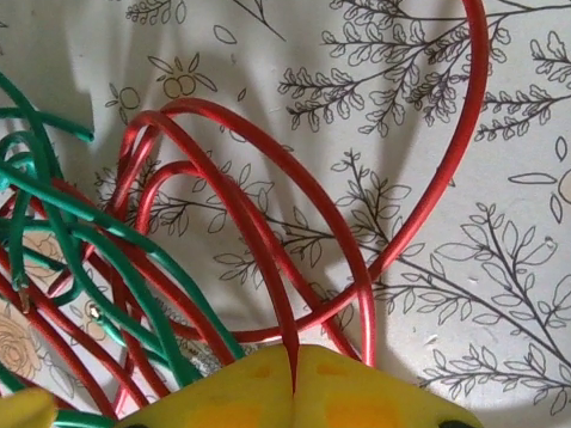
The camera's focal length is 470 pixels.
**Question:** I'm checking: the spot at (122, 356) further than 190 mm from the camera?
A. Yes B. No
**Answer:** B

**Question:** I'm checking: the spot at (85, 20) further than 60 mm from the camera?
A. No B. Yes
**Answer:** B

**Question:** I'm checking: the spot at (225, 142) further than 220 mm from the camera?
A. No B. Yes
**Answer:** A

**Question:** I'm checking: the spot at (74, 196) further than 200 mm from the camera?
A. No B. Yes
**Answer:** A

**Question:** I'm checking: the spot at (165, 325) further than 200 mm from the camera?
A. Yes B. No
**Answer:** B

**Question:** I'm checking: the spot at (366, 252) further than 60 mm from the camera?
A. Yes B. No
**Answer:** A

**Question:** Compute the depth of the spot at (350, 78) in camera coordinates.
A. 45 mm B. 104 mm C. 68 mm D. 29 mm
**Answer:** B

